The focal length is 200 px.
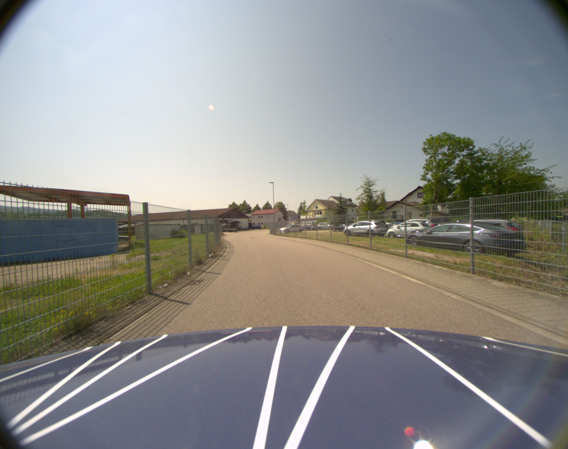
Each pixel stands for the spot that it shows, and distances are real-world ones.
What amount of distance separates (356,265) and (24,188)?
21426mm

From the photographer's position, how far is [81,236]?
13.4 m

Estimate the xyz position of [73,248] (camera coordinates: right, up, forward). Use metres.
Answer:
(-3.12, -0.32, 2.94)

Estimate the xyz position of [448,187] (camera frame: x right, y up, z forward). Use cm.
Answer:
(3014, 730, 3673)

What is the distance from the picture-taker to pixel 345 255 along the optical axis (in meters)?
9.95

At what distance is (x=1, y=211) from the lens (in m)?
2.26

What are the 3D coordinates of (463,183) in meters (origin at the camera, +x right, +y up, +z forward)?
(29.06, 6.97, 32.45)

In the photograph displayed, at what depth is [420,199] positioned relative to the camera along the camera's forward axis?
169 ft

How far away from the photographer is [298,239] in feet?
65.4

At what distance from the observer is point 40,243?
1234 cm

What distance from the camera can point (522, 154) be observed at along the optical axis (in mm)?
29059

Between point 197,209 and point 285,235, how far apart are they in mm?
50106

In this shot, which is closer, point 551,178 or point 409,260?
point 409,260

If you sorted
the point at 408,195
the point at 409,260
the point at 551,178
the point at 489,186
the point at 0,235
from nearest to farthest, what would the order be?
the point at 409,260 → the point at 0,235 → the point at 551,178 → the point at 489,186 → the point at 408,195

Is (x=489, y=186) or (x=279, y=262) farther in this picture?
(x=489, y=186)

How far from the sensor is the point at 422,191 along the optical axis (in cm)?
5129

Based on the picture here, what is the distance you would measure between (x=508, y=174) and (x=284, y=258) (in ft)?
129

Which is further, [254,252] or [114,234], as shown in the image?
[114,234]

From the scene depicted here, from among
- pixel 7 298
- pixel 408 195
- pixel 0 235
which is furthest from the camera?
pixel 408 195

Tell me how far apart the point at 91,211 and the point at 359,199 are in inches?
1880

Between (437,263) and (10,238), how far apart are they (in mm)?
22123

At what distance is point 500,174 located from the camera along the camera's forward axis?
30758 mm

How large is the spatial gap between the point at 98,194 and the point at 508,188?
50.7 m
